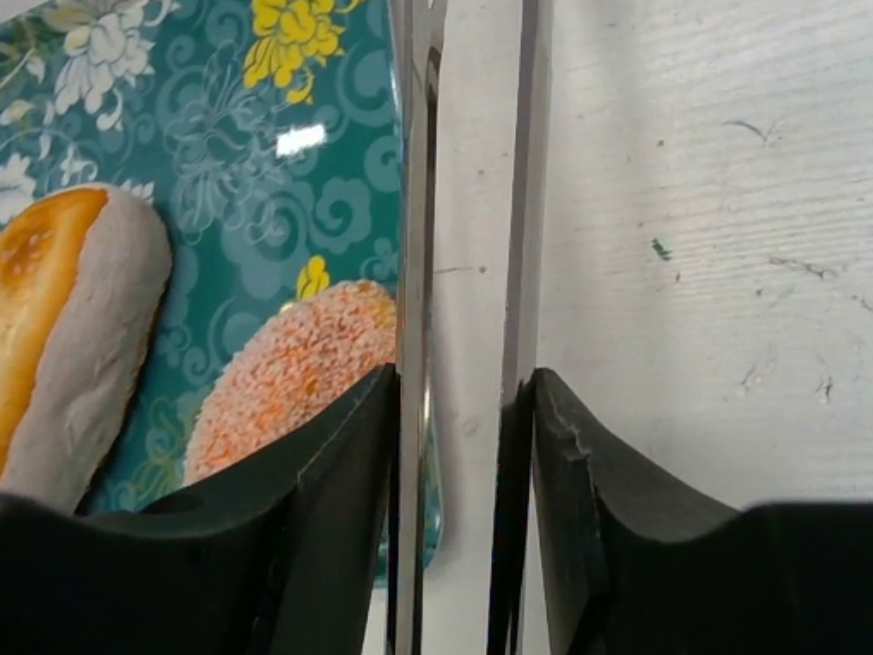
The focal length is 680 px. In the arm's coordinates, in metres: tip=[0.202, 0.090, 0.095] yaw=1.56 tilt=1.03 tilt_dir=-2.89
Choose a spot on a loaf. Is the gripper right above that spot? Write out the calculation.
Loaf: at (47, 339)
Spot straight below the gripper: (571, 380)
Error right in the image ≈ -0.190 m
Error up in the image ≈ 0.013 m
Image right, in the arm's axes = (cos(yaw), sin(yaw)) = (cos(1.56), sin(1.56)) = (0.011, 1.000)
Image up, in the arm's axes = (-sin(yaw), cos(yaw)) = (-1.000, 0.011)
Move = error right · image right + error up · image up = -0.190 · (0.011, 1.000) + 0.013 · (-1.000, 0.011) = (-0.015, -0.190) m
Target = tip + move = (0.202, 0.090) + (-0.015, -0.190) = (0.187, -0.100) m
Length of the move = √((-0.015)² + (-0.190)²) = 0.191 m
Lined up (within 0.02 m)? 0.191 ≥ 0.02, so no
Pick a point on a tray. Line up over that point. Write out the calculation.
Tray: at (213, 81)
Spot straight below the gripper: (571, 380)
Error right in the image ≈ -0.155 m
Error up in the image ≈ 0.124 m
Image right, in the arm's axes = (cos(yaw), sin(yaw)) = (cos(1.56), sin(1.56)) = (0.011, 1.000)
Image up, in the arm's axes = (-sin(yaw), cos(yaw)) = (-1.000, 0.011)
Move = error right · image right + error up · image up = -0.155 · (0.011, 1.000) + 0.124 · (-1.000, 0.011) = (-0.126, -0.154) m
Target = tip + move = (0.202, 0.090) + (-0.126, -0.154) = (0.076, -0.064) m
Length of the move = √((-0.126)² + (-0.154)²) = 0.199 m
Lined up already (within 0.02 m)? 0.199 ≥ 0.02, so no
